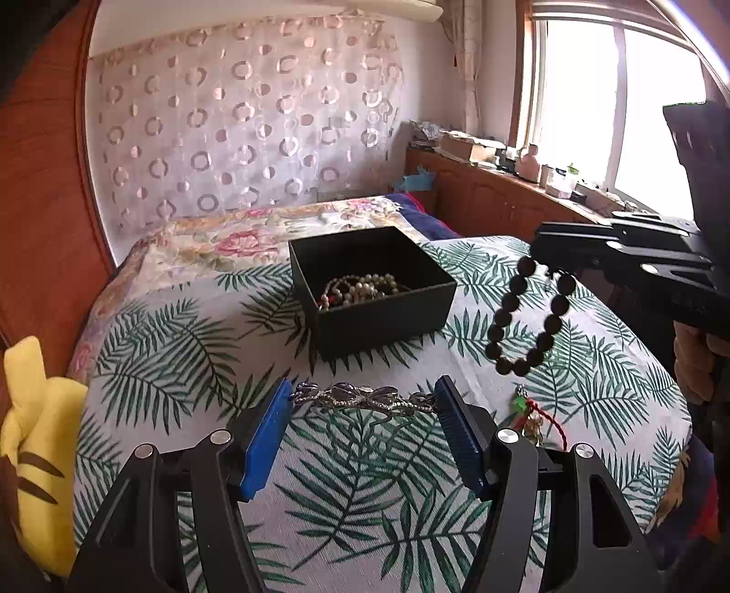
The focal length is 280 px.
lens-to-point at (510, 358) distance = 0.24 m
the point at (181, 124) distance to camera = 1.24 m
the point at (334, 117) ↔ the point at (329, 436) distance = 2.09 m
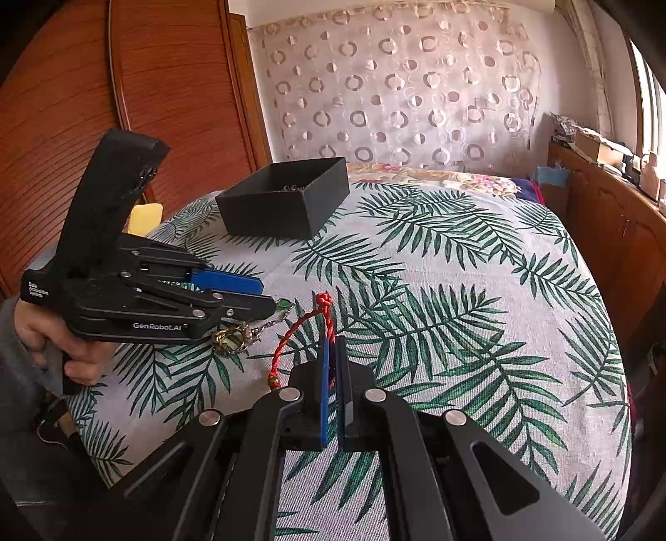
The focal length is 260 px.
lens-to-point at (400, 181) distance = 1.15 m
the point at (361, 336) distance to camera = 0.16 m
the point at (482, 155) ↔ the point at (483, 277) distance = 2.00 m
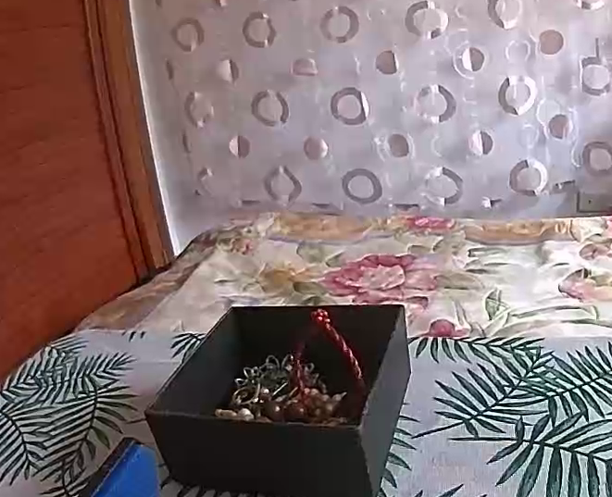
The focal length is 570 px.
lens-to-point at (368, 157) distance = 2.19 m
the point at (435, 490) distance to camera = 0.28 m
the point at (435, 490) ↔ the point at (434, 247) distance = 1.12 m
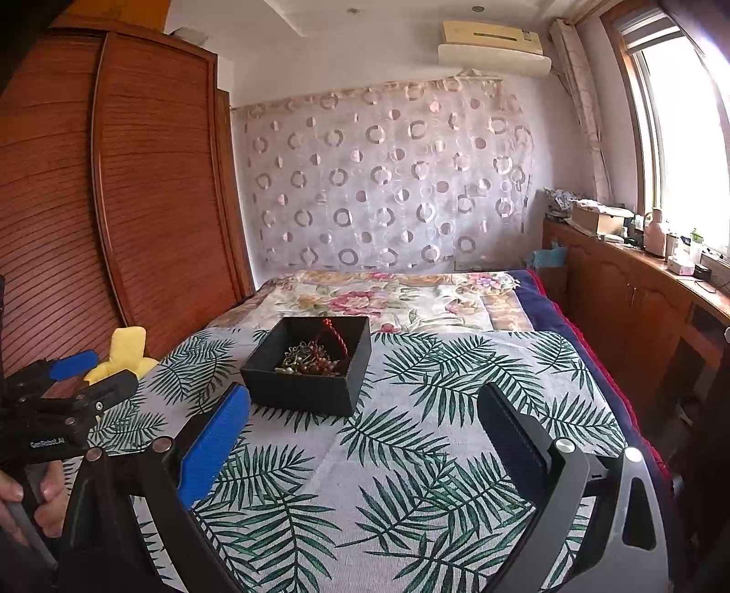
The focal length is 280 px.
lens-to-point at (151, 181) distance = 0.76 m
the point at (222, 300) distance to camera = 1.28 m
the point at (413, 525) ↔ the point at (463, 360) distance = 0.23 m
